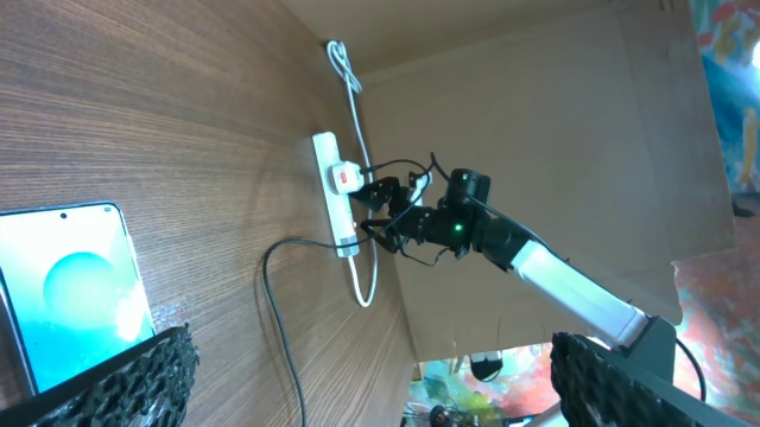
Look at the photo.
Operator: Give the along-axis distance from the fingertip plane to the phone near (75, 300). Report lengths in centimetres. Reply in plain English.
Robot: The remaining forward travel before the fingers are even with the phone near (75, 300) is 9.1 centimetres.
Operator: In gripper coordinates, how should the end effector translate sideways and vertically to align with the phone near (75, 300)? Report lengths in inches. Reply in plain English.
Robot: The in-plane displacement from the gripper axis to the phone near (75, 300) amounts to 6.4 inches left and 2.3 inches down.
